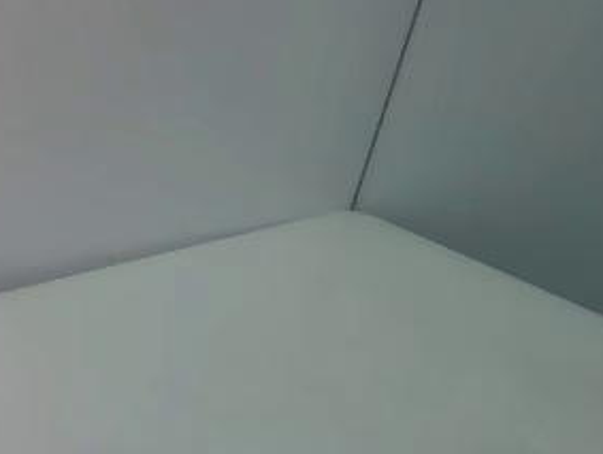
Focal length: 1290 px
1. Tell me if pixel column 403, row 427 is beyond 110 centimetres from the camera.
No.
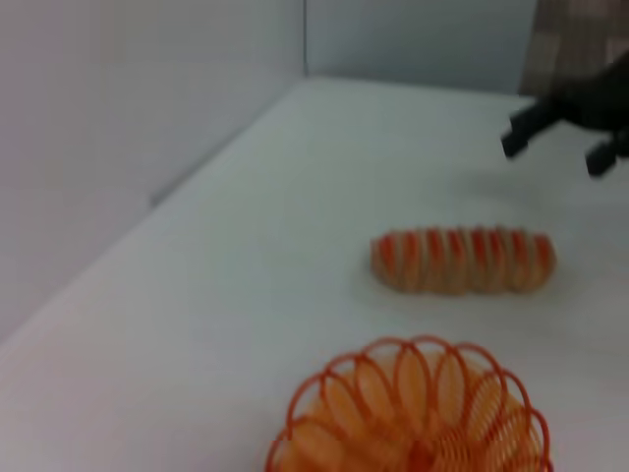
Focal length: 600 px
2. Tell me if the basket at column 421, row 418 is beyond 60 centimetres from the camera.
No.
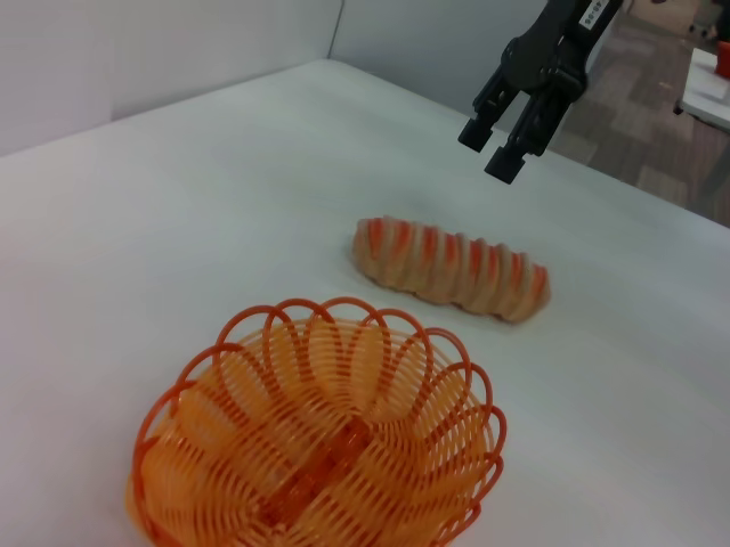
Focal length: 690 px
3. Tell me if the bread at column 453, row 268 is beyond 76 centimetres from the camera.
No.
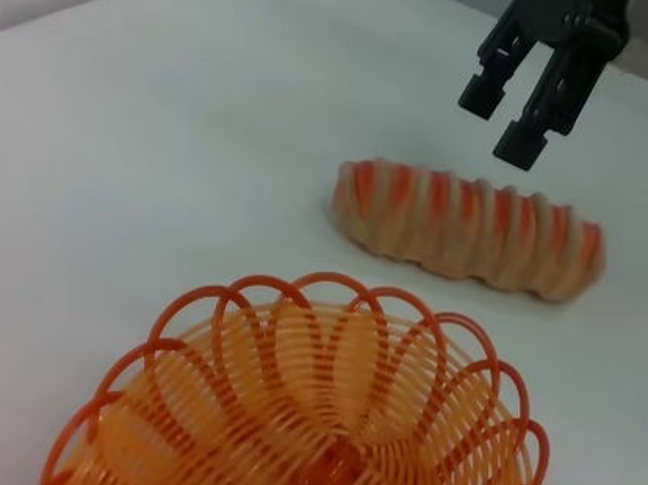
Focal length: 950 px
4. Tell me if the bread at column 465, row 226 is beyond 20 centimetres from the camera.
Yes.
